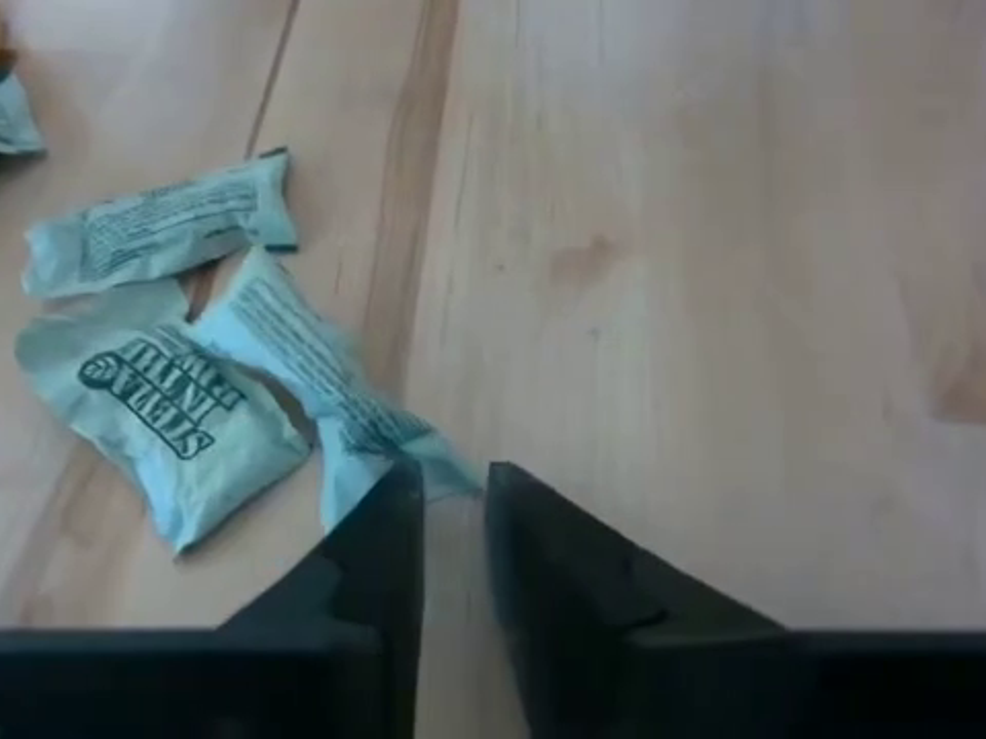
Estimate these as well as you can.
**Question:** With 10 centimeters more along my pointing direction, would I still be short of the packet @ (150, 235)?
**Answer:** no

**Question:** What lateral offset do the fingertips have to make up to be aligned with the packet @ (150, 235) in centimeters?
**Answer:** My estimate is 6.0 centimeters to the left.

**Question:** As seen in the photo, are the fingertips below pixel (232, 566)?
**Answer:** No.

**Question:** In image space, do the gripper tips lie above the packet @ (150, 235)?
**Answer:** No.

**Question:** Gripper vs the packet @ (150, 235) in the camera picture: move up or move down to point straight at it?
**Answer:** Shift up, then it points at the packet @ (150, 235).

